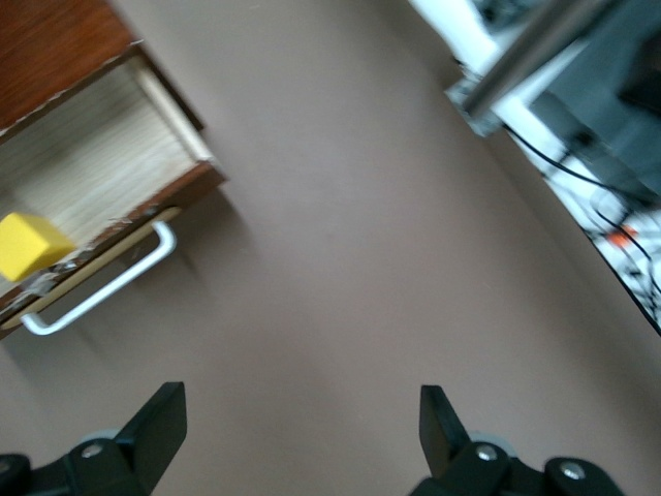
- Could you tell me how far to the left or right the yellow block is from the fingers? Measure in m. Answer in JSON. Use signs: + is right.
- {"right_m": -0.272}
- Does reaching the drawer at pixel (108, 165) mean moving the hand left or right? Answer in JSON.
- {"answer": "left"}
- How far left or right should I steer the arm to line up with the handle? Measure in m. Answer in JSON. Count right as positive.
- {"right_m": -0.283}
